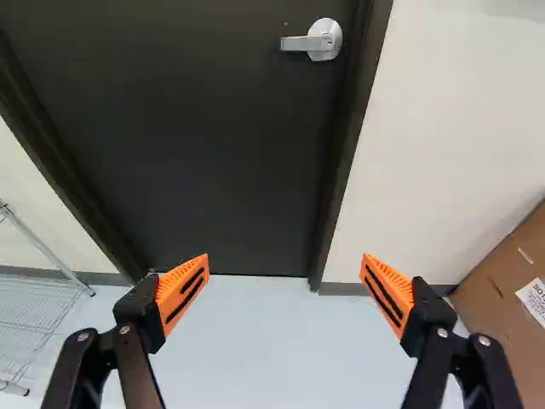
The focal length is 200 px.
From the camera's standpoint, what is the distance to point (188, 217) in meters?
0.852

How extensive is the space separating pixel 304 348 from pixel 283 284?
0.978 ft

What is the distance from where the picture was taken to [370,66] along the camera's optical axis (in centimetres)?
43.3

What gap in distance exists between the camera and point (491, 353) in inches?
3.56

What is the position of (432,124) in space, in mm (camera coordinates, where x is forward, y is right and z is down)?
(510, 388, -227)

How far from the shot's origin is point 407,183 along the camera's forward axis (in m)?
0.619

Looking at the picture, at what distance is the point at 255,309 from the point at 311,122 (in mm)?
829

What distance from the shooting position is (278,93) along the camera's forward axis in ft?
1.793

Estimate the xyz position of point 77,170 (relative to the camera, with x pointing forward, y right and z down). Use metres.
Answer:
(0.700, -0.710, -0.152)

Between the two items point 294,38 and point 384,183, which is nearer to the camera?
point 294,38

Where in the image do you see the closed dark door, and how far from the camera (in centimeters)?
(231, 152), 66.2 centimeters

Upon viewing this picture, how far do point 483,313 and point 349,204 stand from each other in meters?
0.742

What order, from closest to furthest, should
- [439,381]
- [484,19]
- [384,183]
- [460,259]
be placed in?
[439,381], [484,19], [384,183], [460,259]

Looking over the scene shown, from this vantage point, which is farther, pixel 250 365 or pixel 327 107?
pixel 250 365

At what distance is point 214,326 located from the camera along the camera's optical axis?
35.10 inches

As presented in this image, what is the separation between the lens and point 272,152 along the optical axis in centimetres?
65.3

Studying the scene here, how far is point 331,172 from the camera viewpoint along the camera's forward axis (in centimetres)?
64.0

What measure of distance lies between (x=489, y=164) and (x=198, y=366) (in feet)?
3.910
